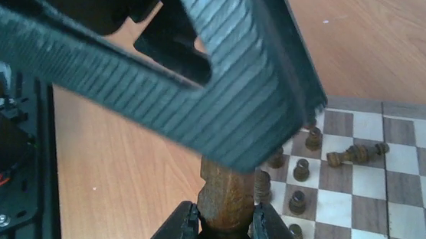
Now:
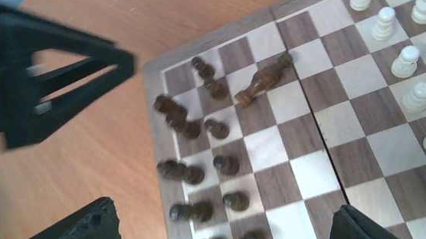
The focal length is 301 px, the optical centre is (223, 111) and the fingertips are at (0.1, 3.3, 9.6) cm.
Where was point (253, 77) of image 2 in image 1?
[349, 147]
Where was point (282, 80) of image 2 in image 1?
[371, 162]
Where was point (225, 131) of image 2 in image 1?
[306, 176]
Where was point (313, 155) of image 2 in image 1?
[375, 235]
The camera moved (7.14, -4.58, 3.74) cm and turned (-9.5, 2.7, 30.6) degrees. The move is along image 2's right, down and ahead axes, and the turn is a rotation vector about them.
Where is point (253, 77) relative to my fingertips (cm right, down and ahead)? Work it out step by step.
Match in image 1: (349, 147)
Lens distortion: small
With the camera's turn undone = (349, 147) rotated by (9.5, -2.7, -30.6) degrees = (322, 34)
Disparity in x = 322 - 253 = 69 px
Pixels from centre = 322 - 223 = 99 px
Depth = (focal length · move right - pixels from centre · move ahead) / disparity = (301 · 7.14 - 99 · 3.74) / 69 = (2149.14 - 370.26) / 69 = 1778.88 / 69 = 25.8 cm
Right of the camera = (x - centre x) · depth / focal length = (253 - 223) · 25.8 / 301 = 2.6 cm
Down from the camera = (y - centre y) · depth / focal length = (77 - 111) · 25.8 / 301 = -2.9 cm
Offset = (right, down, depth) - fingertips = (2.6, -2.9, 25.8) - (0.1, 3.3, 9.6) = (2.5, -6.2, 16.2) cm
Is that point where the fingertips would close? no
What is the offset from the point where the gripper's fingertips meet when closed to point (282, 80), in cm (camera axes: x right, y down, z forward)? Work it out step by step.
Match in image 1: (371, 162)
Lens distortion: small
With the camera's turn undone = (371, 162) rotated by (9.5, -2.7, -30.6) degrees = (348, 36)
Disparity in x = 348 - 282 = 66 px
Pixels from centre = 348 - 223 = 125 px
Depth = (focal length · move right - pixels from centre · move ahead) / disparity = (301 · 7.14 - 125 · 3.74) / 66 = (2149.14 - 467.5) / 66 = 1681.64 / 66 = 25.5 cm
Right of the camera = (x - centre x) · depth / focal length = (282 - 223) · 25.5 / 301 = 5.0 cm
Down from the camera = (y - centre y) · depth / focal length = (80 - 111) · 25.5 / 301 = -2.6 cm
Offset = (right, down, depth) - fingertips = (5.0, -2.6, 25.5) - (0.1, 3.3, 9.6) = (4.9, -5.9, 15.9) cm
Is that point where the fingertips would close? no
